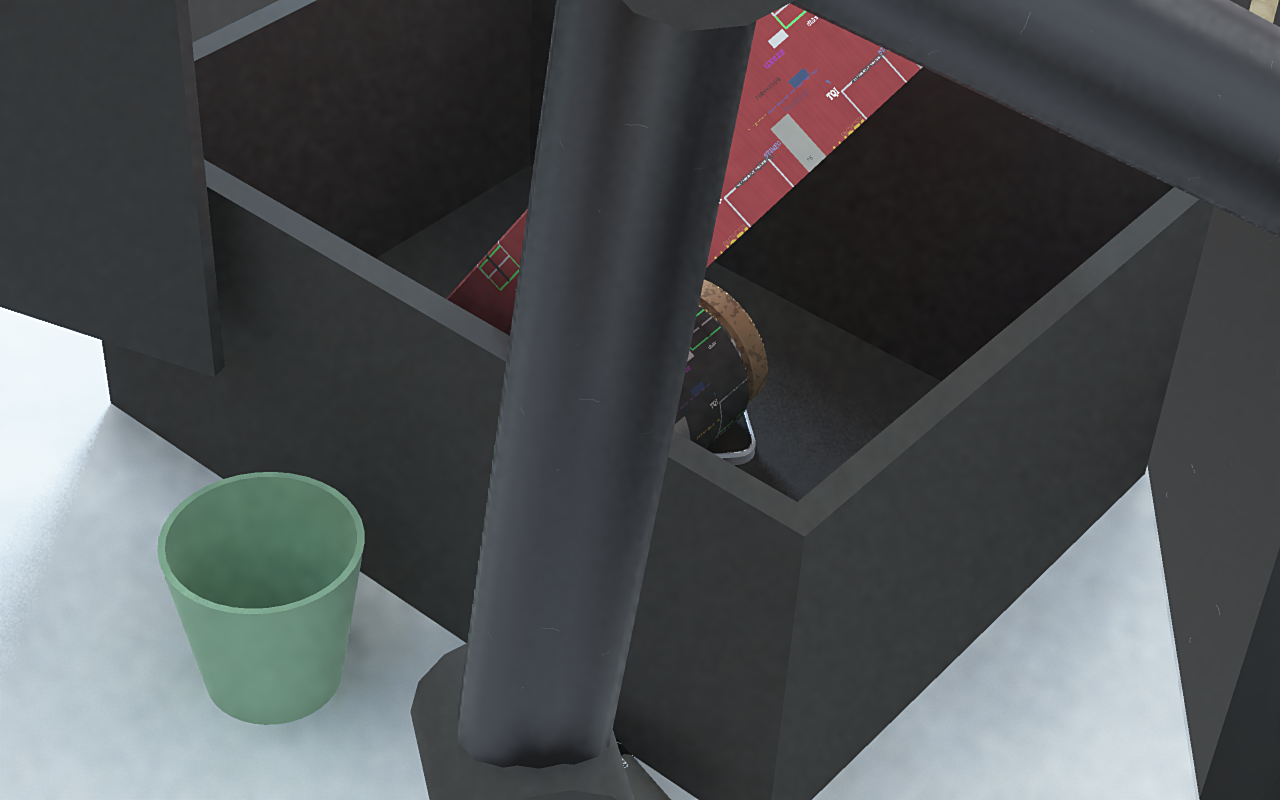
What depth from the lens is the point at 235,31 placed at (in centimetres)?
101.0

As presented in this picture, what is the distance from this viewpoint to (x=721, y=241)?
2.689ft

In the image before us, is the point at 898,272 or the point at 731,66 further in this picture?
the point at 898,272

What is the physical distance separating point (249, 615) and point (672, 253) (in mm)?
394

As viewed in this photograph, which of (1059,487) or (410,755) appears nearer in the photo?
(410,755)

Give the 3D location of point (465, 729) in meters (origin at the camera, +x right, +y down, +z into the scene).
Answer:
(-0.050, 0.094, 0.632)

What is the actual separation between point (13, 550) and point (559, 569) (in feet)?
1.601

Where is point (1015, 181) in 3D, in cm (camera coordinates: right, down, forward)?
(17.2, -10.0, 101.0)

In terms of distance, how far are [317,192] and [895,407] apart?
1.003 ft

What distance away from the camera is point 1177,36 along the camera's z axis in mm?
504

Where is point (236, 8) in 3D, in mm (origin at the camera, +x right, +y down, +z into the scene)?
(-476, -462, 2603)

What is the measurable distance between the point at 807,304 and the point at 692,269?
2.030ft

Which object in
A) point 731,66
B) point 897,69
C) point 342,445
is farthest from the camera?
point 342,445

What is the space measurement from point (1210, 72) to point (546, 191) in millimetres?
156

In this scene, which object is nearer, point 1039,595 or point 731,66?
point 731,66

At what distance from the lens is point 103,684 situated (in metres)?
0.930

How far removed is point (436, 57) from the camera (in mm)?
1125

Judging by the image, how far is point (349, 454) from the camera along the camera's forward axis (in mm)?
945

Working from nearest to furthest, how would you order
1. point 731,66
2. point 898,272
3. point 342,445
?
point 731,66 < point 342,445 < point 898,272

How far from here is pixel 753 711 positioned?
0.841m

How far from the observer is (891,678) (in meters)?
0.908

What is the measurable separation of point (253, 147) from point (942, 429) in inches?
15.41

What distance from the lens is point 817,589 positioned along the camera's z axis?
802mm
